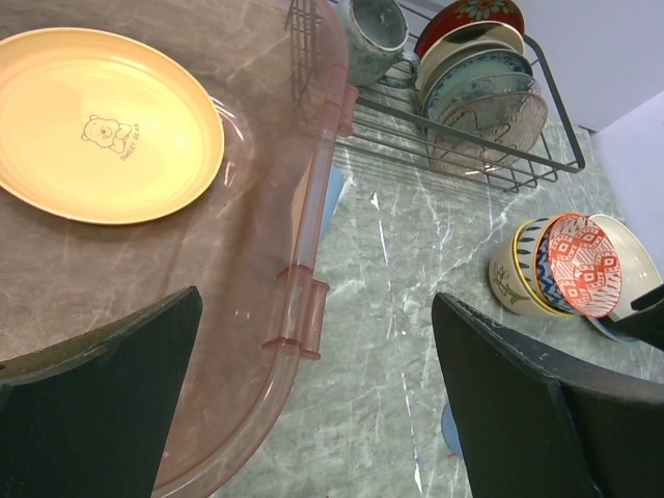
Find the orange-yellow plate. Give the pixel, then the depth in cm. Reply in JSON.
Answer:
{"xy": [103, 125], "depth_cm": 36.8}

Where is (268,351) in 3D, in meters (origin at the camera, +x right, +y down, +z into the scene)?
(-0.033, 0.052, 0.213)

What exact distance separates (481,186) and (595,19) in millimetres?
321

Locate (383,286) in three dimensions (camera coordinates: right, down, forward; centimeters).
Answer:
(5.9, 3.9, 45.3)

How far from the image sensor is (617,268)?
471mm

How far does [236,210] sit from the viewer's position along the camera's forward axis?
40.4 cm

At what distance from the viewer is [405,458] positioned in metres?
0.386

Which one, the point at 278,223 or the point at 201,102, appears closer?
the point at 278,223

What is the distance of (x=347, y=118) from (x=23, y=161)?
260 mm

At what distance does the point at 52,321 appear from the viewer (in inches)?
11.77

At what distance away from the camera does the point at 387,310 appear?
443 mm

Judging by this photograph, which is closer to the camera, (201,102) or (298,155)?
(298,155)

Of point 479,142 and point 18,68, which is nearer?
point 18,68

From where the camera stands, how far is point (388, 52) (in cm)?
46.1

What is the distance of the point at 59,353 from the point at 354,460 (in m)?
0.331

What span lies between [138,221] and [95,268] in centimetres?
5.0

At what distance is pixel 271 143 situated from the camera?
0.458m

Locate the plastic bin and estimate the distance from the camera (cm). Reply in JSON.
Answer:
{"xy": [312, 223], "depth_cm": 24.6}

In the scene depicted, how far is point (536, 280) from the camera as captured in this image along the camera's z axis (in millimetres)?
449
